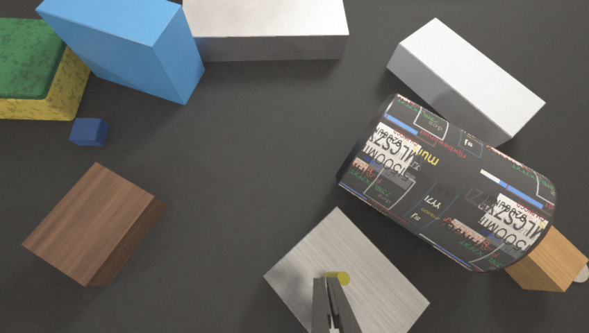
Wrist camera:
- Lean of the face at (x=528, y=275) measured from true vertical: 0 degrees
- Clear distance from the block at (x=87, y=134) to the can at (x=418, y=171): 18.5cm
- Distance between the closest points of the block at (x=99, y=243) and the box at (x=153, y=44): 7.5cm
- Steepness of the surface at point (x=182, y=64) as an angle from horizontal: 90 degrees
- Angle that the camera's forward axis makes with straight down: 21 degrees
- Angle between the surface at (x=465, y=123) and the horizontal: 90 degrees
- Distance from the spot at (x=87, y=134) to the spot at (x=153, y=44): 9.4cm
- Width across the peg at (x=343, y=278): 0.7cm
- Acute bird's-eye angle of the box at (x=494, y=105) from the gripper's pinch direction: 51 degrees
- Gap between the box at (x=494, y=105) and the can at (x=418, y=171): 3.7cm
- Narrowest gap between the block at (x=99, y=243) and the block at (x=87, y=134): 2.8cm
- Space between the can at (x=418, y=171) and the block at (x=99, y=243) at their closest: 12.4cm
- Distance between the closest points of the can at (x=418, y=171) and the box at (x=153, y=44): 14.2cm
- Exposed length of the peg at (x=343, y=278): 3.9cm
